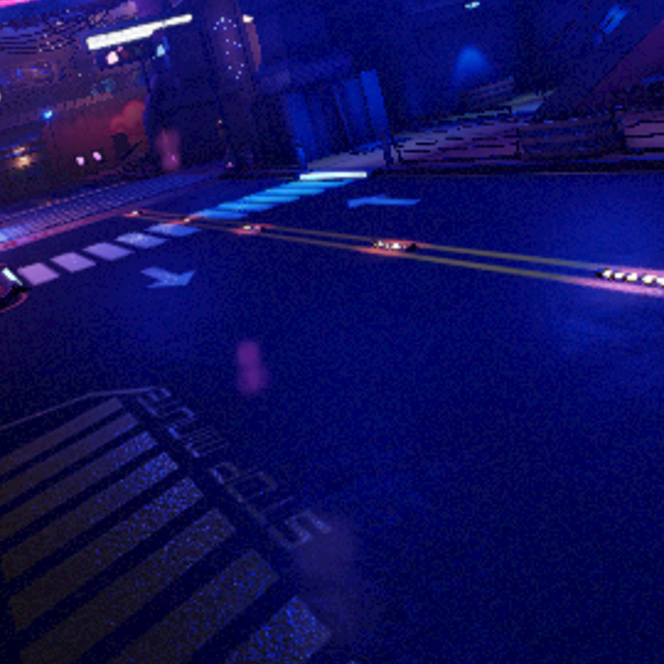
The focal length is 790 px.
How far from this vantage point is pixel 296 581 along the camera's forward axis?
556 centimetres

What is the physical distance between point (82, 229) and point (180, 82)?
834 inches

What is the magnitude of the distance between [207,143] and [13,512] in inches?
1672

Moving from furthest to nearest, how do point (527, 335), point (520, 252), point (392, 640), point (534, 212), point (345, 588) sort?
point (534, 212)
point (520, 252)
point (527, 335)
point (345, 588)
point (392, 640)

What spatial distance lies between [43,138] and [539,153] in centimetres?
5678

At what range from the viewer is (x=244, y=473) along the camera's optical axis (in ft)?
23.5

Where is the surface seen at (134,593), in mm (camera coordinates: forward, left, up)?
(5758, 1462, -1861)

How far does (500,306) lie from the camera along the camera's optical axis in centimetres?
994

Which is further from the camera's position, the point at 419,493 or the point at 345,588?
the point at 419,493

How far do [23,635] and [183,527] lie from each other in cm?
147

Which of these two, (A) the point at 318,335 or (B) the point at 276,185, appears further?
(B) the point at 276,185

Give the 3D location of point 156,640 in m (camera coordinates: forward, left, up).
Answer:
(5.23, 1.17, -1.97)

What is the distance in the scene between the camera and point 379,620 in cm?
505

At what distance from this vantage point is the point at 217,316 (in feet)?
40.7

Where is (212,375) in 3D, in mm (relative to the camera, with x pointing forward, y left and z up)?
(9817, 1536, -501)

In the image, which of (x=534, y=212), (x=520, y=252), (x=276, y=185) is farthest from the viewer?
(x=276, y=185)

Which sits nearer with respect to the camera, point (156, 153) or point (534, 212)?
point (534, 212)

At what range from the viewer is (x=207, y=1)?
45383 mm

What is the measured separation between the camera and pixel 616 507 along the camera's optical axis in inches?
224

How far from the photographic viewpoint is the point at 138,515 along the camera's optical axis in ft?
22.4

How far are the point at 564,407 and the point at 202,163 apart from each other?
41785mm

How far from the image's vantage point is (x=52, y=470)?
807 cm

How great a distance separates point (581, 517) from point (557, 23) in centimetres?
3052
